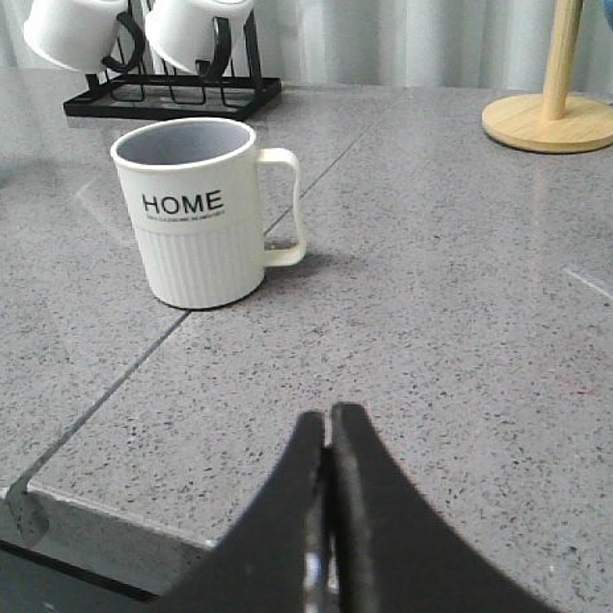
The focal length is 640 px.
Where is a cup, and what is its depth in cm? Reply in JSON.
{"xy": [186, 171], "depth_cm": 33.8}
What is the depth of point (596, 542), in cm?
24.2
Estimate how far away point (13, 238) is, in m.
0.501
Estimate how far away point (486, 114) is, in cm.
62.2
